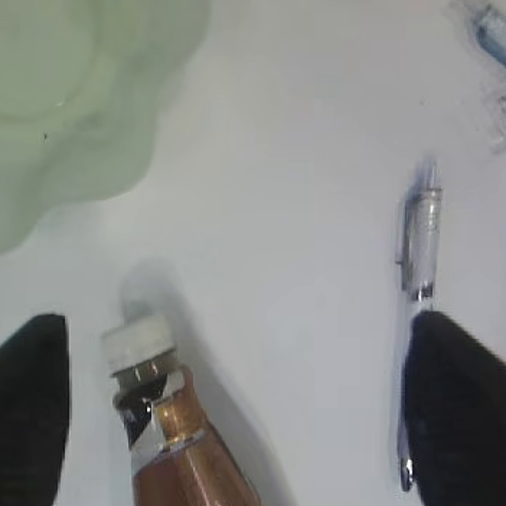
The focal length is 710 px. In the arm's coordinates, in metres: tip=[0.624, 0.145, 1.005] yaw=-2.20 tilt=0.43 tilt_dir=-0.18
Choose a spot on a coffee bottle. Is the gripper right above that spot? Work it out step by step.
Coffee bottle: pixel (182, 451)
Going straight down, the gripper lands at: (321, 248)
Error right in the image ≈ -0.057 m
Error up in the image ≈ -0.086 m
Image right, in the arm's axes = (cos(yaw), sin(yaw)) = (cos(-2.20), sin(-2.20)) = (-0.589, -0.808)
Image up, in the arm's axes = (-sin(yaw), cos(yaw)) = (0.808, -0.589)
Move = error right × image right + error up × image up = -0.057 × (-0.589, -0.808) + (-0.086) × (0.808, -0.589) = (-0.036, 0.097) m
New position = tip + move = (0.624, 0.145) + (-0.036, 0.097) = (0.588, 0.242) m
Length of the move = √((-0.036)² + 0.097²) = 0.103 m
Lined up (within 0.02 m)? 0.103 ≥ 0.02, so no
